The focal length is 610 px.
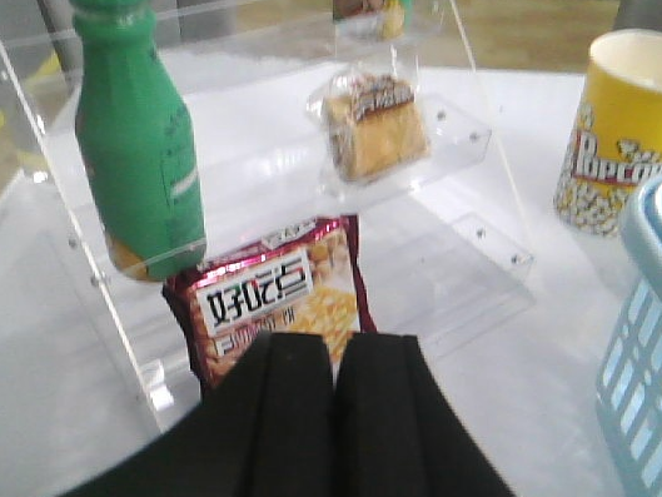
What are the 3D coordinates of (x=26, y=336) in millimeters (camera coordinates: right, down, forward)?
(-248, 71, 509)

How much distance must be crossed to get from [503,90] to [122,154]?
25.12 inches

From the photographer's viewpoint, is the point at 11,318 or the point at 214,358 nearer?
the point at 214,358

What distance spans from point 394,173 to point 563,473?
10.00 inches

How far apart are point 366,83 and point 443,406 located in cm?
39.7

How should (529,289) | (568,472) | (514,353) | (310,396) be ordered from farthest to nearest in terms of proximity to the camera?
(529,289) > (514,353) > (568,472) > (310,396)

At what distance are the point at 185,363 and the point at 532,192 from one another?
0.415m

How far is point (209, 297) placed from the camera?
384 mm

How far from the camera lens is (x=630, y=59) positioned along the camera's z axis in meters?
0.562

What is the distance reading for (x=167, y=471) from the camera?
7.3 cm

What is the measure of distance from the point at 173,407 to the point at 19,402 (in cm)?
11.4

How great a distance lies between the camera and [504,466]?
17.30 inches

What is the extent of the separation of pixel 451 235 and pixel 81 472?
0.387m

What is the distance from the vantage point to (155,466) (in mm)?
74

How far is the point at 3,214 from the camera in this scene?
61.6 cm

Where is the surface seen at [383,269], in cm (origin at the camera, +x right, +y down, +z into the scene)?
(5.0, 2.0, 58.1)

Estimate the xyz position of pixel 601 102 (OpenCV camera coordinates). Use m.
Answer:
(0.236, -0.128, 0.536)

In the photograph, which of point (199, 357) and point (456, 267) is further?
point (456, 267)

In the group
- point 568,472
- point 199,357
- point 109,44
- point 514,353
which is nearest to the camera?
point 109,44

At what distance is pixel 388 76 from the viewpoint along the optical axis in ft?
1.541

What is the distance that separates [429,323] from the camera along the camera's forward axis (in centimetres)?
53.3

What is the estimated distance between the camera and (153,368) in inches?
19.21

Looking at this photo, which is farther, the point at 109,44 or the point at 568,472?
the point at 568,472
